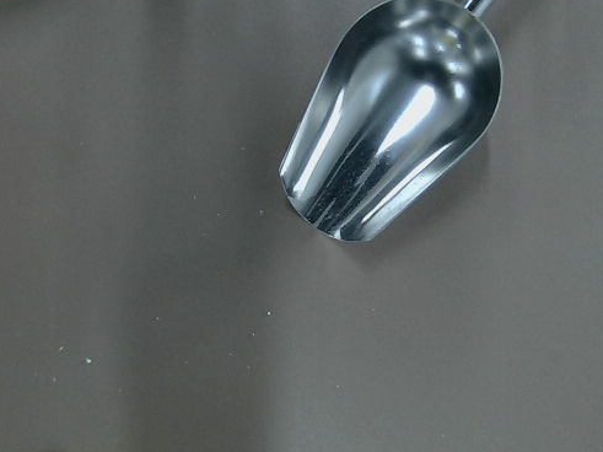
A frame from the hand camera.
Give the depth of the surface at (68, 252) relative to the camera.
Approx. 365 mm.
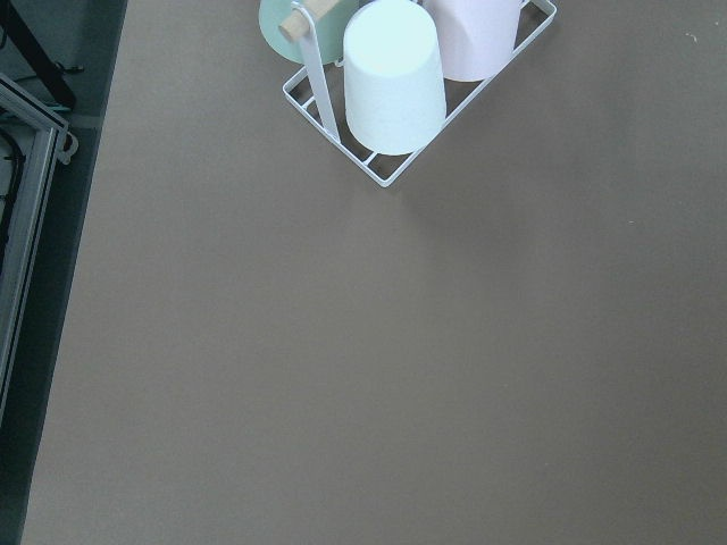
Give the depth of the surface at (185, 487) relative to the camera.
Approx. 436 mm.
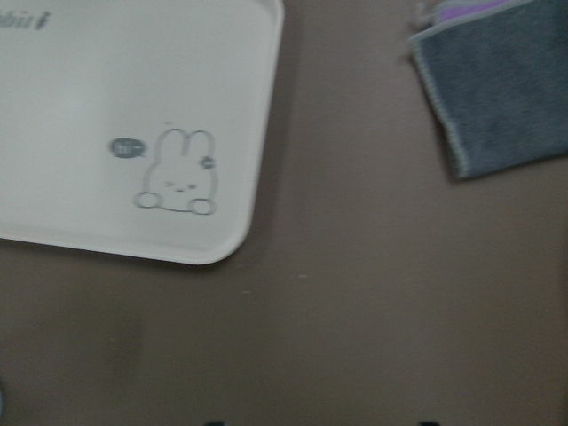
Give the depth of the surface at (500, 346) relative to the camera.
Approx. 283 mm.
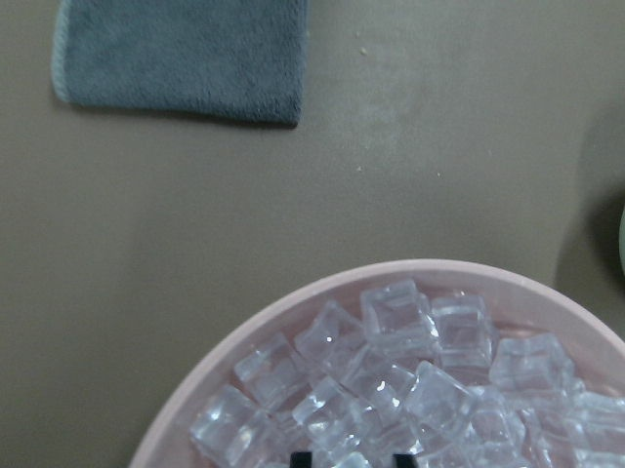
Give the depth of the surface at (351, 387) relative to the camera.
Approx. 178 mm.
